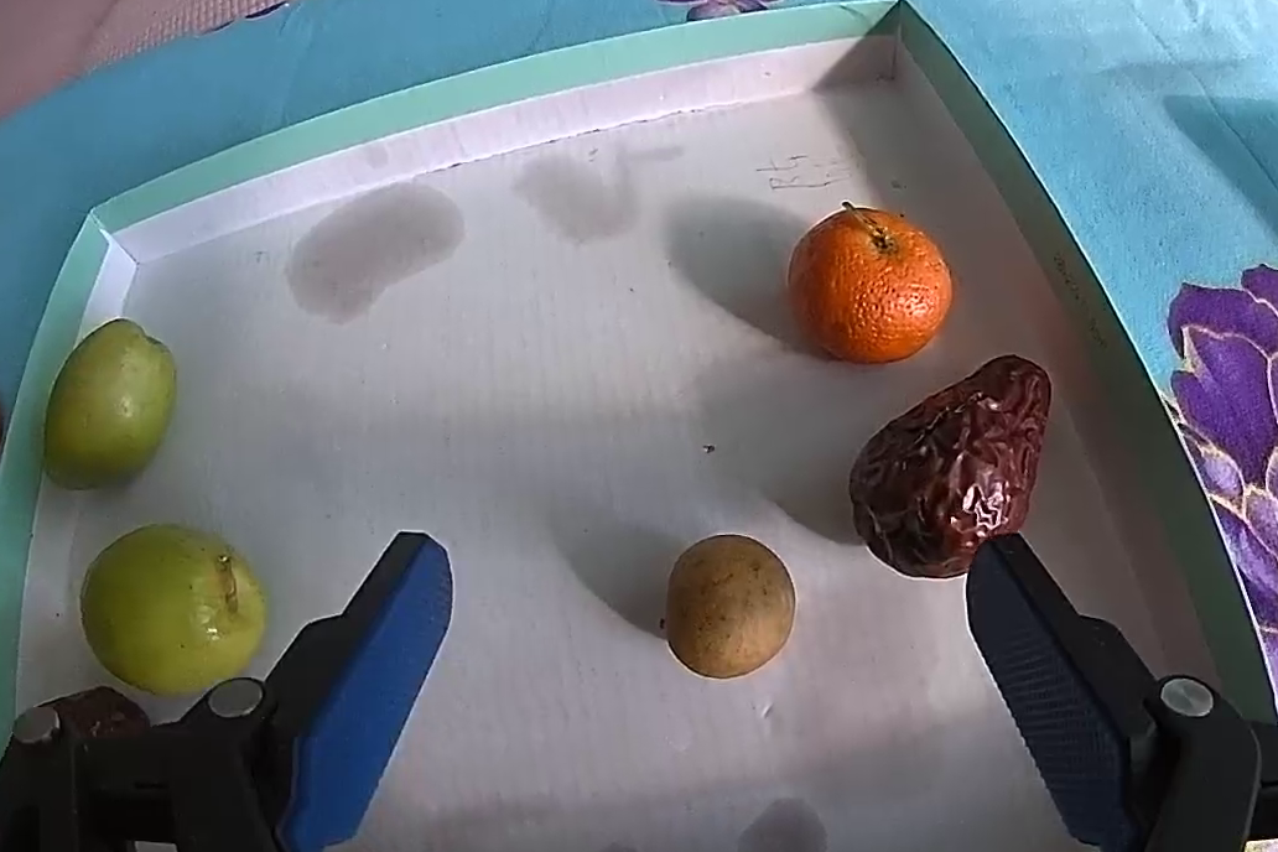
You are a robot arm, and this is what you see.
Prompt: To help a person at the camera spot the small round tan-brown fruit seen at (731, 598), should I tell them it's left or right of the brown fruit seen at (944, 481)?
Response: left

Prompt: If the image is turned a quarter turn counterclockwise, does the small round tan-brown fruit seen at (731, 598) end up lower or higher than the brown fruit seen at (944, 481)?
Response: lower

